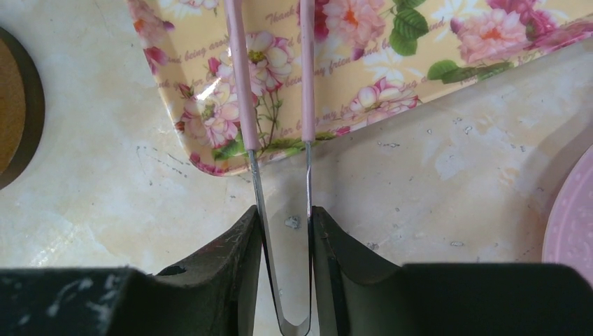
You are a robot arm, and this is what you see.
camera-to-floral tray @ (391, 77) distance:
6 inches.
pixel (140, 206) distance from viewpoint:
7 inches.
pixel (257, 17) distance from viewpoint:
6 inches.
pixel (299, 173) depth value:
6 inches.
